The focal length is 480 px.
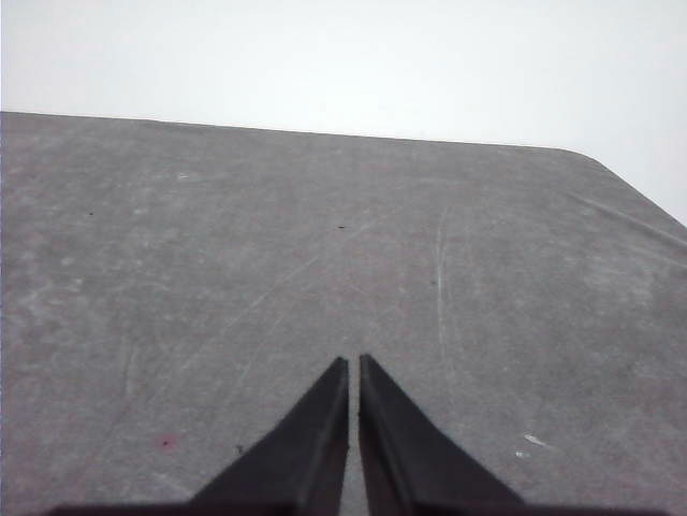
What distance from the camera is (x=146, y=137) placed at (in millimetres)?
626

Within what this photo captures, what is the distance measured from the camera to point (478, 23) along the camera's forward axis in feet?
2.083

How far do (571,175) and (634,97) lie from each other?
0.167m

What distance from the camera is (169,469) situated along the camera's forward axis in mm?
232

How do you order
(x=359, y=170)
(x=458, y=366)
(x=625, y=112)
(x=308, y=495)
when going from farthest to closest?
(x=625, y=112) → (x=359, y=170) → (x=458, y=366) → (x=308, y=495)

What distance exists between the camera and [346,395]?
0.104 metres

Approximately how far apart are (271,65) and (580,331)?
51.1 centimetres

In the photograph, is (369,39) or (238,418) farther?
(369,39)

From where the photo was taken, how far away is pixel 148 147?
1.955ft

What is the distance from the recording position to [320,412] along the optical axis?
0.307ft

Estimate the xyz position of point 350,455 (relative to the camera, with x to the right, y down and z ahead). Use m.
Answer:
(-0.001, 0.102, 0.250)

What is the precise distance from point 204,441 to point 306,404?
175 millimetres

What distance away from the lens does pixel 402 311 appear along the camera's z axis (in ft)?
1.166

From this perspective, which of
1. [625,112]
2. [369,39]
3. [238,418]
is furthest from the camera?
[625,112]

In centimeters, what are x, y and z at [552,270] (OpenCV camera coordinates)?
(17.5, 1.2, 42.6)

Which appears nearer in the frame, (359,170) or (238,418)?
(238,418)

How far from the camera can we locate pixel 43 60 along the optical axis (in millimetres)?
640

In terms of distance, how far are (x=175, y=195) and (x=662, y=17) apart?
65.3 centimetres

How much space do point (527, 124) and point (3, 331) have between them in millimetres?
662

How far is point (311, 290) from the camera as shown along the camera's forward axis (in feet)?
1.204

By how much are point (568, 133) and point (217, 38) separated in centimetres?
50.8

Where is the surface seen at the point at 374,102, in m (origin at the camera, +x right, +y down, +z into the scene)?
(0.030, -0.216, 0.682)

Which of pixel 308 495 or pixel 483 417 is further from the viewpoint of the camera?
pixel 483 417
